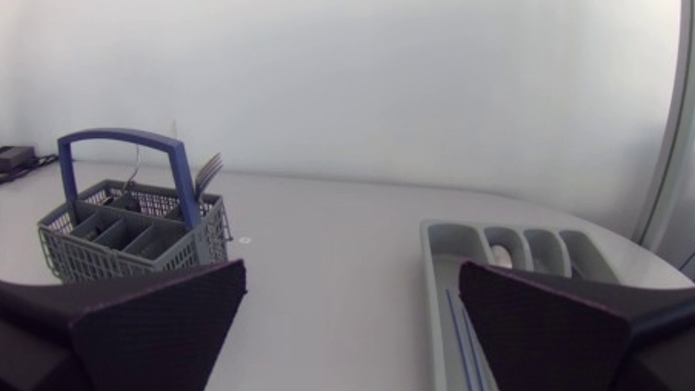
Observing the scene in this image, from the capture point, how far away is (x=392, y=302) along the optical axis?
1.385 feet

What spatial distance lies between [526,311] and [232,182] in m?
0.73

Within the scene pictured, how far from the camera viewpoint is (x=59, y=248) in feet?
0.94

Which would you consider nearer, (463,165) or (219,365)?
(219,365)

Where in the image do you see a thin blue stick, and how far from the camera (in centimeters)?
(471, 380), 30.3 centimeters

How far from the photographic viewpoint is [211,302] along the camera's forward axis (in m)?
0.08

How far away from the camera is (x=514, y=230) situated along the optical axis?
47.8cm

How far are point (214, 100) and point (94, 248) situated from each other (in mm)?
520

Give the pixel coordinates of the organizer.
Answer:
(435, 253)

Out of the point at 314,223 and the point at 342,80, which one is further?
the point at 342,80

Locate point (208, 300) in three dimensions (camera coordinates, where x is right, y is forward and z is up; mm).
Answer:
(-34, 79, -26)

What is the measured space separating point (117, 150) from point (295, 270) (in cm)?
68.4

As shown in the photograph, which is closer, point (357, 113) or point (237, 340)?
point (237, 340)

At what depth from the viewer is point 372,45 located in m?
0.66

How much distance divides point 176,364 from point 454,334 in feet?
1.20

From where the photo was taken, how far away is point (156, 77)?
720mm

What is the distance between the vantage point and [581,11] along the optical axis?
0.57 metres

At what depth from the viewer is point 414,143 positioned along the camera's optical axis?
734mm

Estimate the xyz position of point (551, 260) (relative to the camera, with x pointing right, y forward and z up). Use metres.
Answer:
(0.303, 0.454, -0.101)
